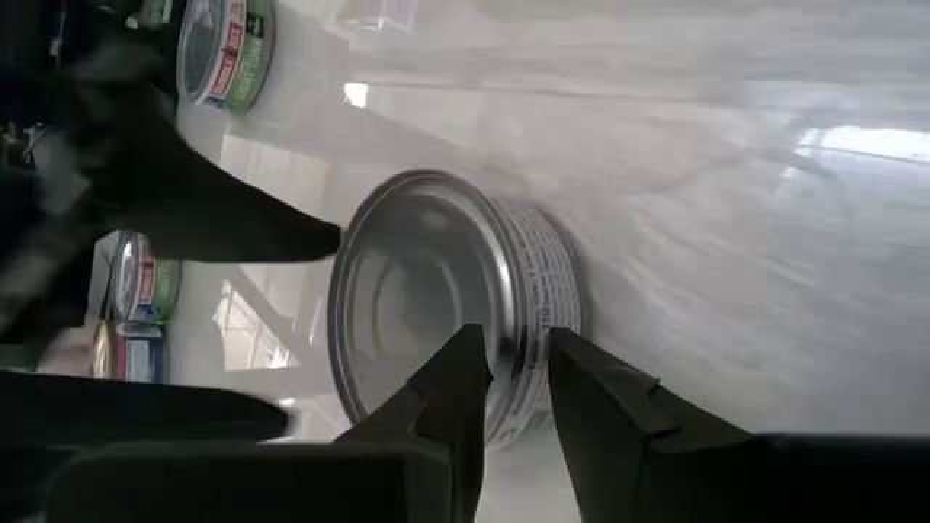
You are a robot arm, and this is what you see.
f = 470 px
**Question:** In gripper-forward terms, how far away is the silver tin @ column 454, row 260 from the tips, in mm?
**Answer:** 20 millimeters

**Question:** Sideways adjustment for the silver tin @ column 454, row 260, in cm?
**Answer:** left 1.5 centimeters

